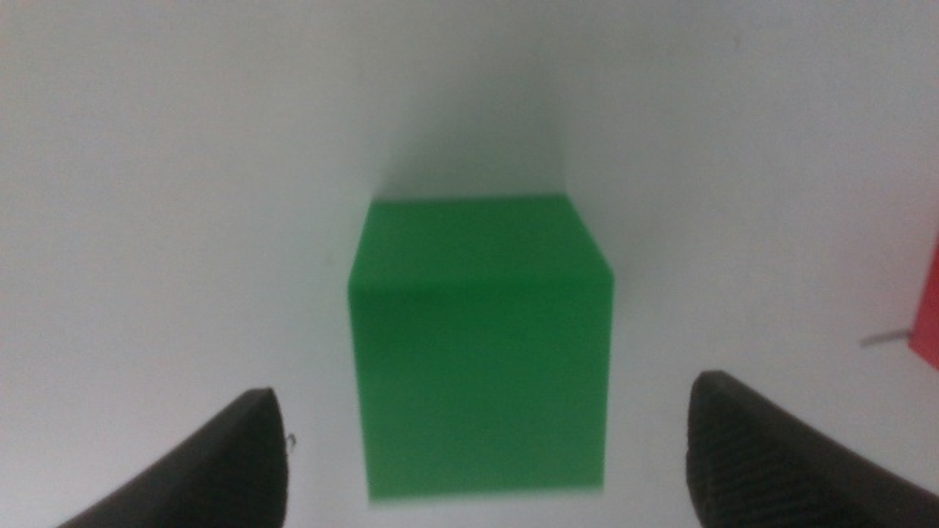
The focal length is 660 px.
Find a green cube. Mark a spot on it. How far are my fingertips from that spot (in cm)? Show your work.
Where the fingertips would meet: pixel (497, 426), depth ≈ 11.9 cm
Green cube: pixel (483, 348), depth ≈ 11.8 cm
Ahead = object depth - fingertip depth = 11.8 - 11.9 = -0.1 cm
Right of the fingertips ≈ -0.3 cm
Down from the fingertips ≈ -1.4 cm
Total distance = √(ahead² + right² + down²) = √((-0.1)² + (-0.3)² + (-1.4)²) = 1.4 cm
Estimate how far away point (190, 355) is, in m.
0.162
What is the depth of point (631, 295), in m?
0.166
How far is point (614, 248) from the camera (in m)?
0.161
